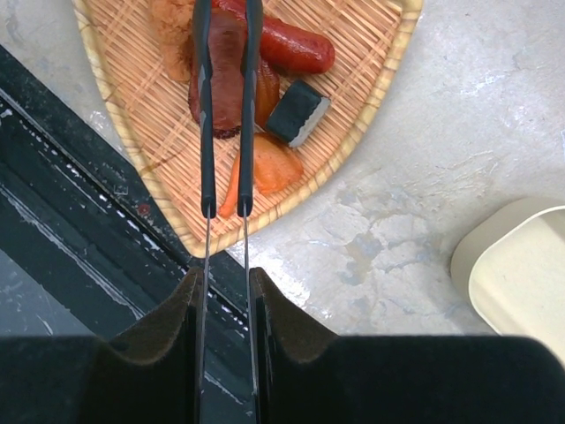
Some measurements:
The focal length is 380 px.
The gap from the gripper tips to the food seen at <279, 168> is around 148 mm.
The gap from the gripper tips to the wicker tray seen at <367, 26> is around 208 mm.
